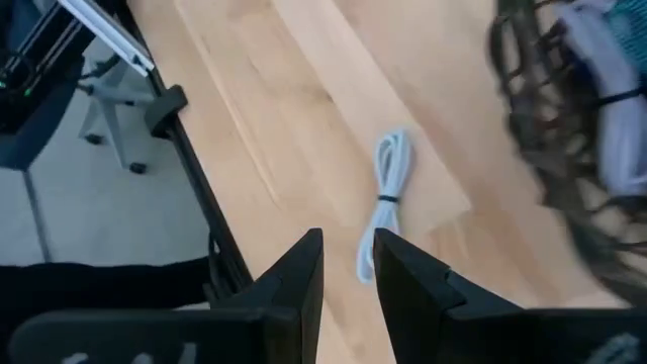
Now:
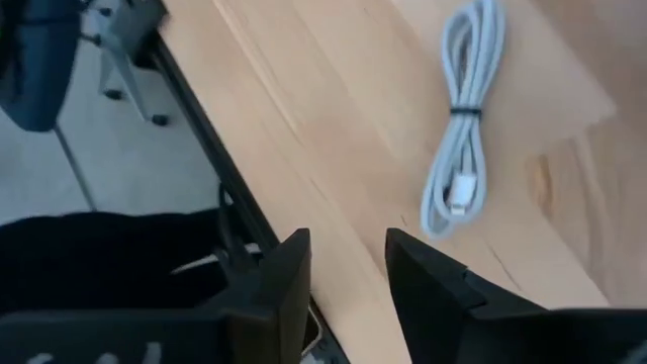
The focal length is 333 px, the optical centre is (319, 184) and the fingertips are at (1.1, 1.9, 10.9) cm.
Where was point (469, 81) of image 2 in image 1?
[390, 179]
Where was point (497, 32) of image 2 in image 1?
[406, 151]
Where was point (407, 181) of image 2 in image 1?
[349, 242]
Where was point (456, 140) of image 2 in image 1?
[381, 217]
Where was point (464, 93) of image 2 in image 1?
[387, 186]
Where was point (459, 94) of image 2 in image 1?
[384, 187]
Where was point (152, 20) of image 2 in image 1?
[174, 107]
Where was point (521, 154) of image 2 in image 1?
[421, 229]
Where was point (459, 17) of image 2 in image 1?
[385, 140]
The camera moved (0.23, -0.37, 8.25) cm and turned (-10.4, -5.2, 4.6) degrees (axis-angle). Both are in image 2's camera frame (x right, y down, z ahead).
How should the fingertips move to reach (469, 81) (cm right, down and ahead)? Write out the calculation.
Same point in image 1: (390, 179)
Lens distortion: small
With the camera's turn undone = (390, 179) rotated by (10.4, 5.2, -4.6) degrees = (421, 110)
Disparity in x = 421 - 469 = -48 px
Pixels from centre = 421 - 319 = 102 px
Depth = (focal length · move right - pixels from centre · move ahead) / disparity = (333 · 0.23 - 102 · 8.25) / (-48) = (76.59 - 841.5) / (-48) = -764.91 / (-48) = 15.9 cm
Right of the camera = (x - centre x) · depth / focal length = (469 - 319) · 15.9 / 333 = 7.2 cm
Down from the camera = (y - centre y) · depth / focal length = (81 - 184) · 15.9 / 333 = -4.9 cm
From the fingertips = (right, down, depth) - fingertips = (7.2, -4.9, 15.9) - (1.1, 1.9, 10.9) = (6.1, -6.8, 5.0) cm
If I closed now, would that point be between the fingertips? no
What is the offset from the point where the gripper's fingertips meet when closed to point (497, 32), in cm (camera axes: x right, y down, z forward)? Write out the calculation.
Same point in image 1: (406, 151)
Lens distortion: small
With the camera's turn undone = (406, 151) rotated by (10.4, 5.2, -4.6) degrees = (438, 78)
Disparity in x = 438 - 497 = -59 px
Pixels from centre = 438 - 319 = 119 px
Depth = (focal length · move right - pixels from centre · move ahead) / disparity = (333 · 0.23 - 119 · 8.25) / (-59) = (76.59 - 981.75) / (-59) = -905.16 / (-59) = 15.3 cm
Right of the camera = (x - centre x) · depth / focal length = (497 - 319) · 15.3 / 333 = 8.2 cm
Down from the camera = (y - centre y) · depth / focal length = (32 - 184) · 15.3 / 333 = -7.0 cm
From the fingertips = (right, down, depth) - fingertips = (8.2, -7.0, 15.3) - (1.1, 1.9, 10.9) = (7.1, -8.9, 4.4) cm
If I closed now, would that point be between the fingertips? no
